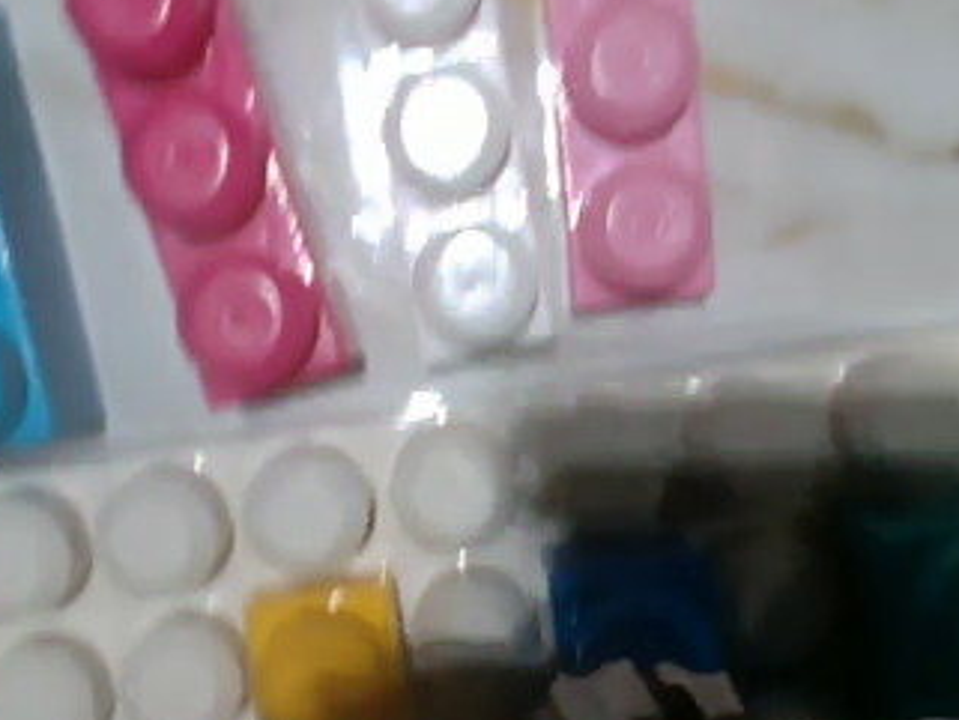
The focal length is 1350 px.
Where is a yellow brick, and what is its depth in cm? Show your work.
Pixel: (321, 628)
Endpoints: (256, 697), (404, 676)
Apparent size = √((404 - 256)² + (697 - 676)²) = 149 px
True size ≈ 3.1 cm
Depth = focal length · true size / apparent size = 1350 · 3.1 / 149 = 28.1 cm
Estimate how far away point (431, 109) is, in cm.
28.3
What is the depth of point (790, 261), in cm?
31.3
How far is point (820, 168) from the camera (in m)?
0.311
